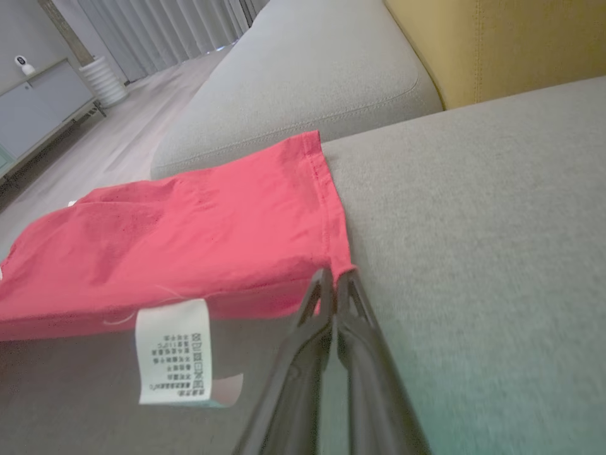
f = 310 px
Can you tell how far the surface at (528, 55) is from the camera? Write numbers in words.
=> three hundred seventy millimetres
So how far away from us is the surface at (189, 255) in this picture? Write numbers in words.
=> two hundred forty-two millimetres
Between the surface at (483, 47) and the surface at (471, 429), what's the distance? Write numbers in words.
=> four hundred forty-two millimetres
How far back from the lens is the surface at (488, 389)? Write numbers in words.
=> one hundred twenty-six millimetres
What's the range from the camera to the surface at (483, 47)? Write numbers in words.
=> three hundred eighty-seven millimetres
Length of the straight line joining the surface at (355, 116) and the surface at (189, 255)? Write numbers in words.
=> three hundred seventy millimetres
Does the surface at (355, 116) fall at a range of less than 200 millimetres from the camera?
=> nope
